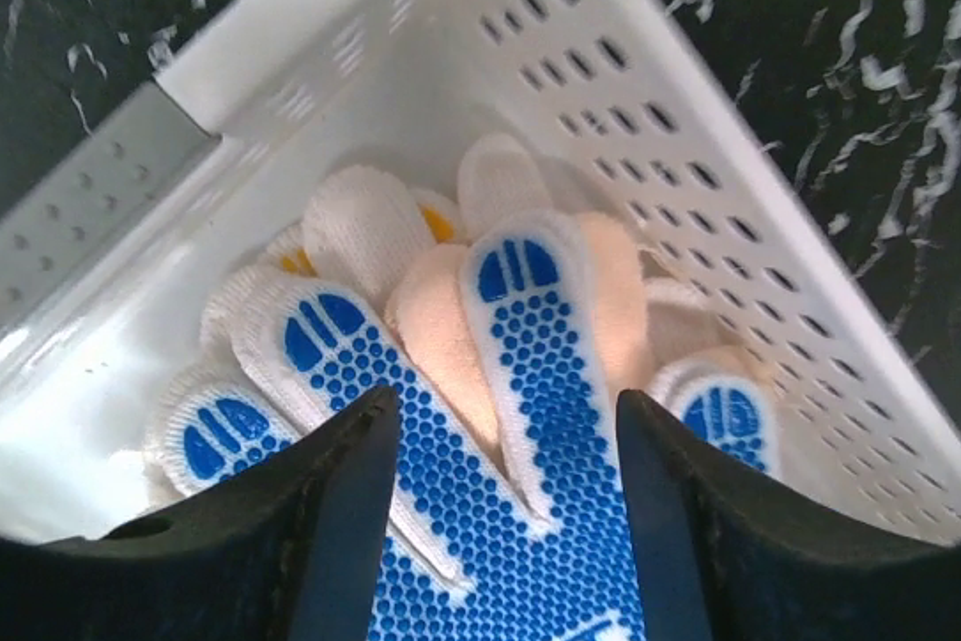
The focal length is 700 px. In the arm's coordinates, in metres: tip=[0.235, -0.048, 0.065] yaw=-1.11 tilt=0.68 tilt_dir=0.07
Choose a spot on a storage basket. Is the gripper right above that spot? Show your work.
Storage basket: pixel (439, 16)
Spot straight below the gripper: (479, 367)
Offset right in the picture ≈ -0.002 m
Offset up in the picture ≈ 0.086 m
Picture right, in the arm's axes = (cos(yaw), sin(yaw)) = (cos(-1.11), sin(-1.11)) = (0.445, -0.896)
Picture up, in the arm's axes = (-sin(yaw), cos(yaw)) = (0.896, 0.445)
Move = offset right × picture right + offset up × picture up = -0.002 × (0.445, -0.896) + 0.086 × (0.896, 0.445) = (0.076, 0.040) m
New position = tip + move = (0.235, -0.048) + (0.076, 0.040) = (0.311, -0.008) m
Distance to move = √(0.076² + 0.040²) = 0.086 m
Lined up (within 0.02 m)? 0.086 ≥ 0.02, so no
